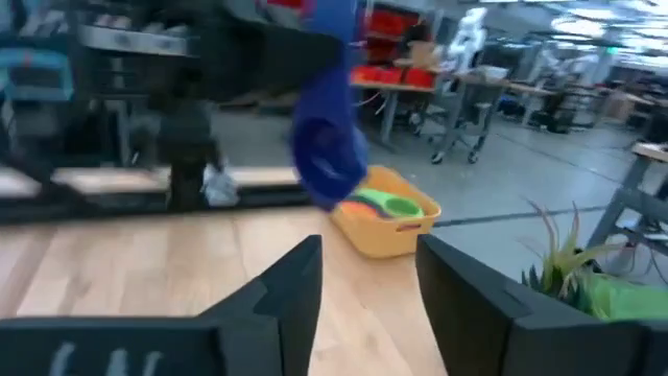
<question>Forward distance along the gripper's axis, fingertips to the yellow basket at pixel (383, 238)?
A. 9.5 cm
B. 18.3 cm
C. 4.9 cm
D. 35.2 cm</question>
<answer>D</answer>
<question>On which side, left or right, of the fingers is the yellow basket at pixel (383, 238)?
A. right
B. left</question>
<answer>A</answer>
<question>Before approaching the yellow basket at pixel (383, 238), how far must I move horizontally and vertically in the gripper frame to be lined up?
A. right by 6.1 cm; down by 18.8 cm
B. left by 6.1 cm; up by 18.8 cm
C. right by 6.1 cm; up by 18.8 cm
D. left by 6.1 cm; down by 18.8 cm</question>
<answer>A</answer>
